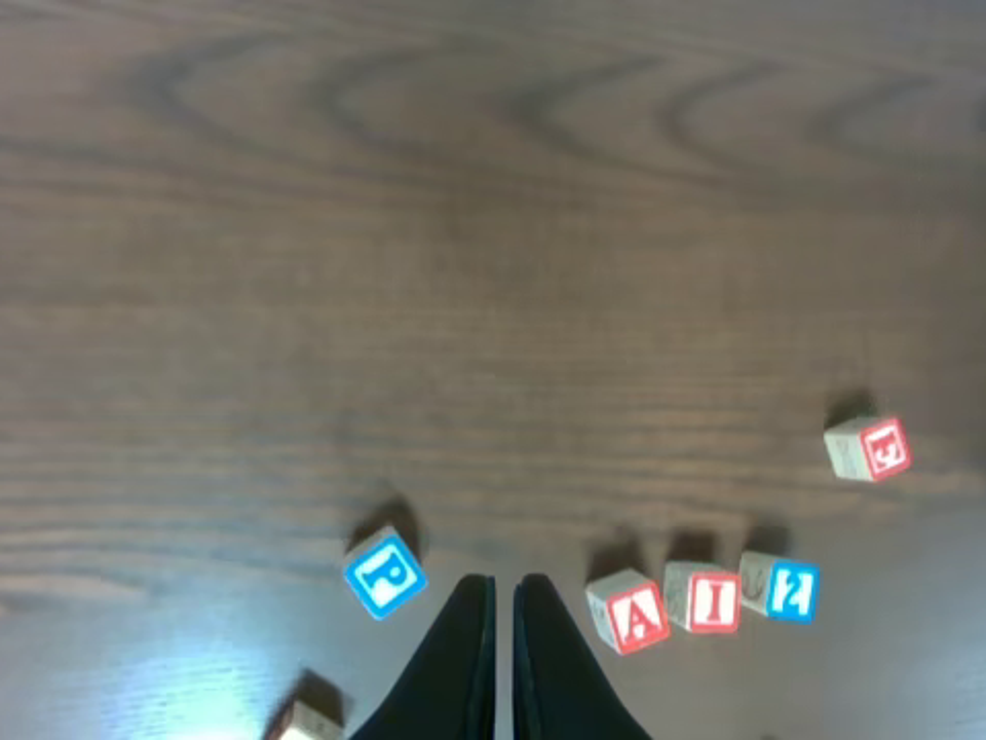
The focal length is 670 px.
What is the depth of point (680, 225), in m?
0.394
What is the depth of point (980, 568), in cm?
43.0
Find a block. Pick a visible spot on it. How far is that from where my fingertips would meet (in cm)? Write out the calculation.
Where the fingertips would meet: at (493, 607), depth ≈ 9.5 cm
Block: at (625, 599), depth ≈ 34.2 cm
Ahead = object depth - fingertip depth = 34.2 - 9.5 = 24.7 cm
Right of the fingertips ≈ 6.5 cm
Down from the fingertips ≈ 8.3 cm
Total distance = √(ahead² + right² + down²) = √(24.7² + 6.5² + 8.3²) = 26.9 cm
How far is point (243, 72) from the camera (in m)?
0.343
